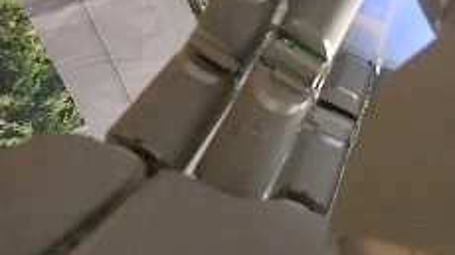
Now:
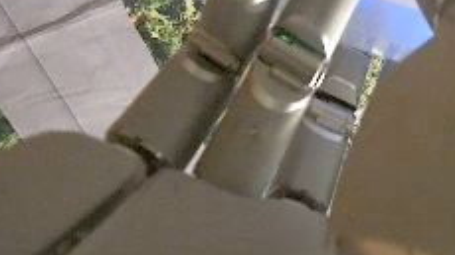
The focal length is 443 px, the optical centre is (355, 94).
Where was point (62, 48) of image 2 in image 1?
[117, 13]
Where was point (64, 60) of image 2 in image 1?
[117, 25]
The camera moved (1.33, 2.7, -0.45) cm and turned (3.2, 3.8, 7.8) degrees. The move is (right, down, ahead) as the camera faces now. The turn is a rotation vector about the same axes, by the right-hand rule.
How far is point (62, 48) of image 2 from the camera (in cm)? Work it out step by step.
In image 1: (117, 13)
Lens distortion: small, but non-square pixels can throw off triangulation
Depth by eye: about 45.5 cm
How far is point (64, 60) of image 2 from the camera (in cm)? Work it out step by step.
In image 1: (117, 25)
Lens distortion: small, but non-square pixels can throw off triangulation
Depth by eye: about 45.6 cm
